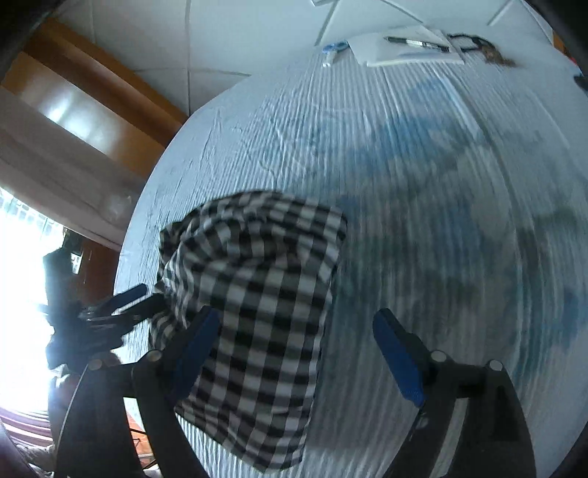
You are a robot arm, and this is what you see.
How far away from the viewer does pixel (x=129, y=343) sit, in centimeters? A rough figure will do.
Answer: Somewhere near 33 centimeters.
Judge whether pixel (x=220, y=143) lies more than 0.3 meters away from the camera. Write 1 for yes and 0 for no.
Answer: 1
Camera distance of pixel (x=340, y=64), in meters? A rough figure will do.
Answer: About 0.29 meters from the camera.
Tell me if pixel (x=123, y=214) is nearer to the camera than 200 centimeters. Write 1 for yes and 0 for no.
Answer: 1
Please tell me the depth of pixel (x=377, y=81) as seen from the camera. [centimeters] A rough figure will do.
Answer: 23 centimeters, roughly.
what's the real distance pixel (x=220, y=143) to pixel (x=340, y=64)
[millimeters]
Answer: It's about 267 millimeters.
